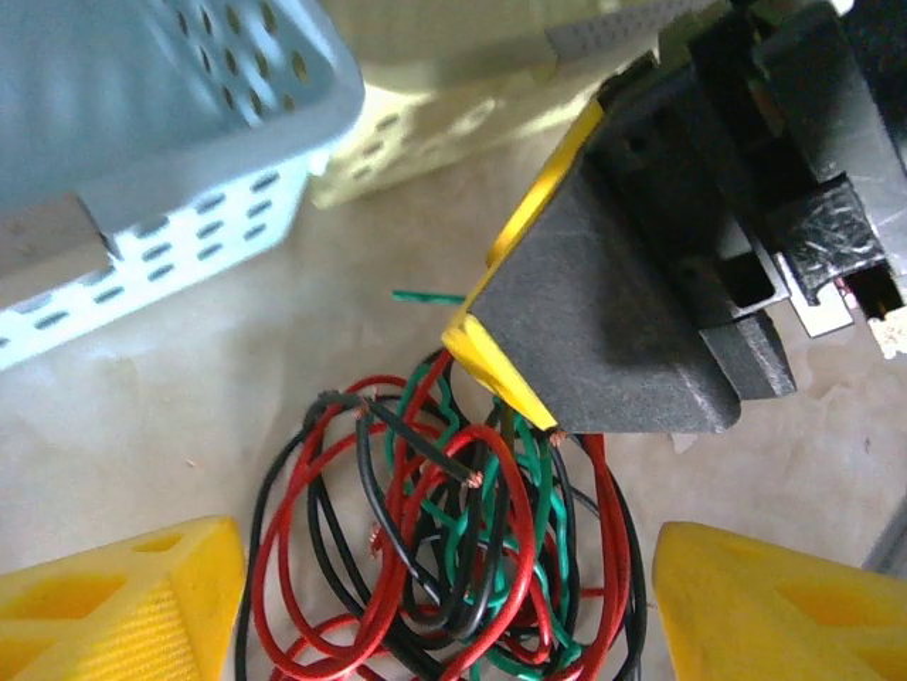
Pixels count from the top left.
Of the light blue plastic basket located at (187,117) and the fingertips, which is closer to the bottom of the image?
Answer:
the fingertips
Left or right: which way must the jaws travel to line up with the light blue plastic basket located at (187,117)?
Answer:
left
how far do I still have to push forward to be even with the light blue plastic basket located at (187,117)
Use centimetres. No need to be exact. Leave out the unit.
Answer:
14
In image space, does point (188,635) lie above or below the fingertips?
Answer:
below
